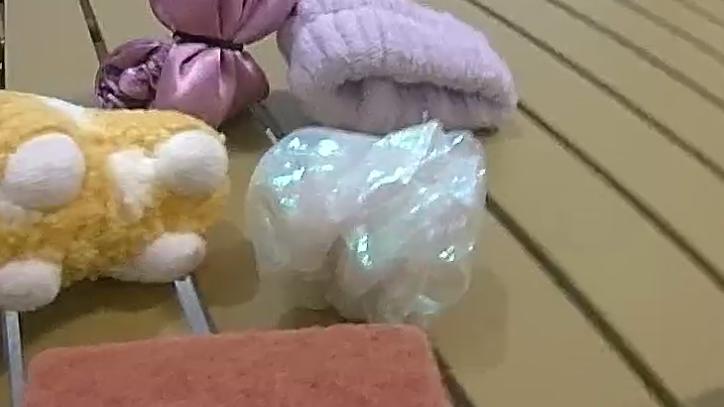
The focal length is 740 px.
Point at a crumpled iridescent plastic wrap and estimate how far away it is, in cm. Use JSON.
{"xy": [369, 221], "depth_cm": 19.2}
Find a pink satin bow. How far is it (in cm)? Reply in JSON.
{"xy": [225, 23], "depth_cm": 28.8}
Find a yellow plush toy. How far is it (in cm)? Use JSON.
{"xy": [66, 197], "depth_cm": 19.2}
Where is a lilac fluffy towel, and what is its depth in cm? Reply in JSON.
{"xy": [394, 63], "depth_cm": 28.2}
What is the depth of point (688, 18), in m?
0.437
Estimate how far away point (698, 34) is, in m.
0.413
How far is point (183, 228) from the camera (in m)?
0.225
